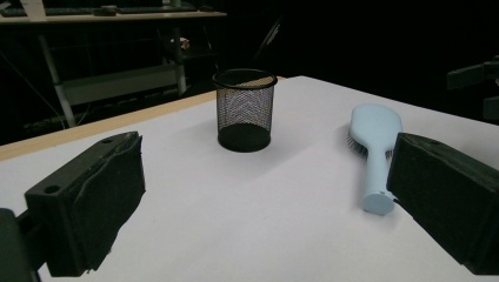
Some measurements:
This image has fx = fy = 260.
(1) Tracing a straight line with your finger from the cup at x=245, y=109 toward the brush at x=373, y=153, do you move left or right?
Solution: Right.
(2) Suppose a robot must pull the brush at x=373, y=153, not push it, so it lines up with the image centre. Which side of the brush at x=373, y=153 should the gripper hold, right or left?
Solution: Left.
